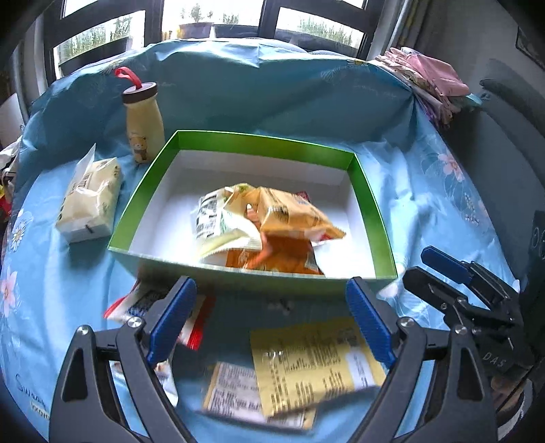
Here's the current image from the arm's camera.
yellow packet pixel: (313,361)
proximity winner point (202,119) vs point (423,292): Point (423,292)
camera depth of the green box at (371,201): 23.1 cm
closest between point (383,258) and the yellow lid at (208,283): Not visible
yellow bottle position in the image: (141,126)
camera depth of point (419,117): 47.8 cm
